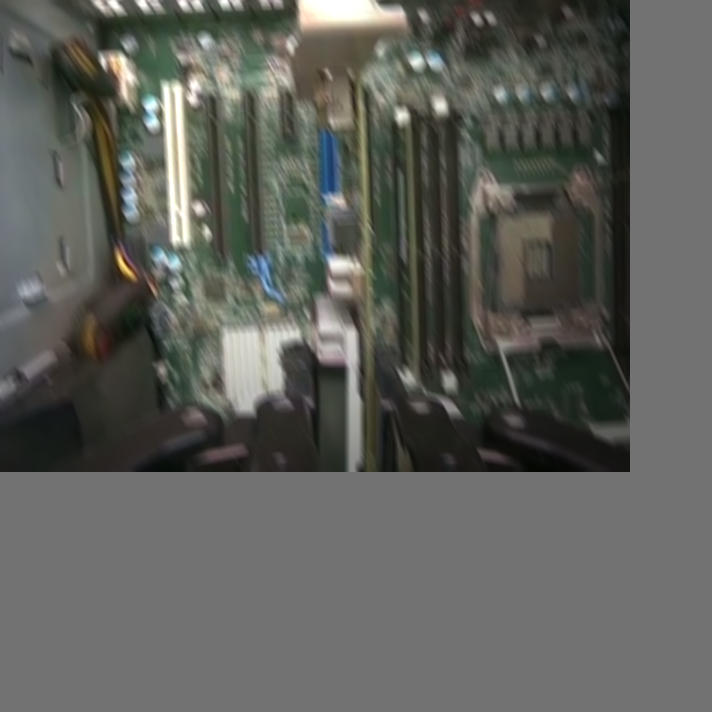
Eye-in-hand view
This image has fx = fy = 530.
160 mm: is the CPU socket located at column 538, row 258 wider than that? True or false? False.
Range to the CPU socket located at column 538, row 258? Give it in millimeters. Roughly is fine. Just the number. 298
